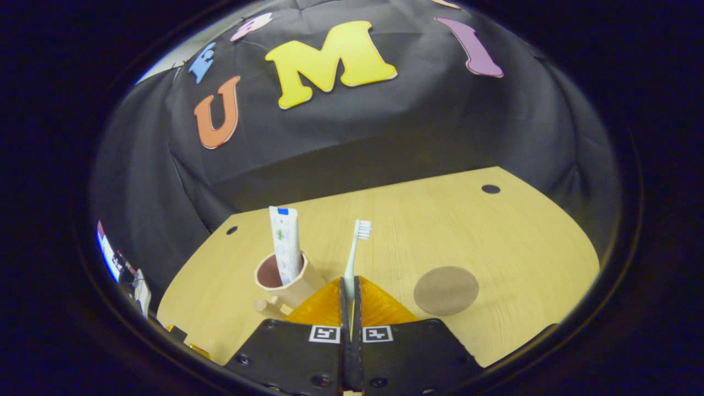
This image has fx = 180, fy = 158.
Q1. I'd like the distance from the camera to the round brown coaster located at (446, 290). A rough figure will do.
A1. Around 0.20 meters.

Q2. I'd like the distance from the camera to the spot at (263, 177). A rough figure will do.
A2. Around 0.58 meters.

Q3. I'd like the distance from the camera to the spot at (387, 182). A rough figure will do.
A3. Around 0.55 meters.

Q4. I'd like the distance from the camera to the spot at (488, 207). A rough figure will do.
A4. Around 0.32 meters.

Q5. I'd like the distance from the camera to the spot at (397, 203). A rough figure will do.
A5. Around 0.45 meters.

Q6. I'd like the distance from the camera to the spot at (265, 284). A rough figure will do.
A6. Around 0.18 meters.

